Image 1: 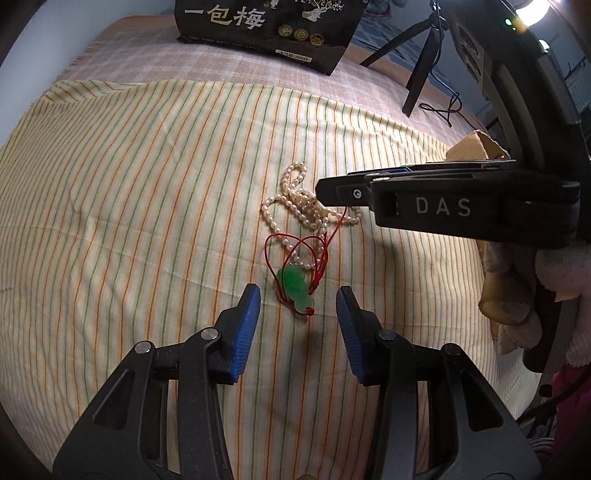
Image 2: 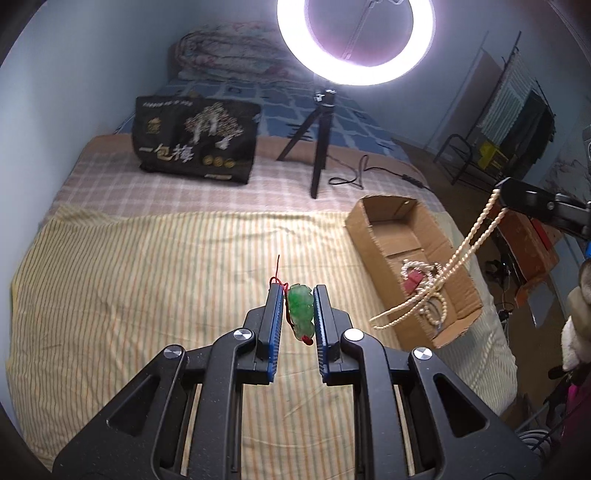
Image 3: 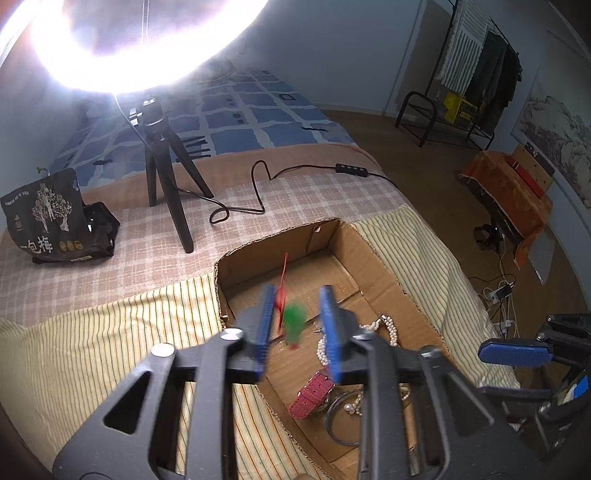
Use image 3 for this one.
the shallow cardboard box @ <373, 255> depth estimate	253 mm
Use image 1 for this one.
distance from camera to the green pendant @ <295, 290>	133 mm
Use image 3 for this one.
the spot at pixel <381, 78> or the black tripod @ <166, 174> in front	the black tripod @ <166, 174>
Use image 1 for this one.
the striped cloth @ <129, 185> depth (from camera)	121 mm
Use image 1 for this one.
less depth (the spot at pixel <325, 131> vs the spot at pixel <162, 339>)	the spot at pixel <162, 339>
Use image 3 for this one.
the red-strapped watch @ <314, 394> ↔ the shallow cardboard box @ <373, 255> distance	164 mm
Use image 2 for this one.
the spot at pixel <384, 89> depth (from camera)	1443 mm
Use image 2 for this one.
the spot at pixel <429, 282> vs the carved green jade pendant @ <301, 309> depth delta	239 mm
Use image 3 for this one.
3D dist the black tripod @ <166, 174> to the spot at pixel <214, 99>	654 mm
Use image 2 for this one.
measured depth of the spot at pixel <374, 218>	415 mm
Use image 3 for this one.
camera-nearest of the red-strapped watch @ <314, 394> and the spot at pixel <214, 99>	the red-strapped watch @ <314, 394>
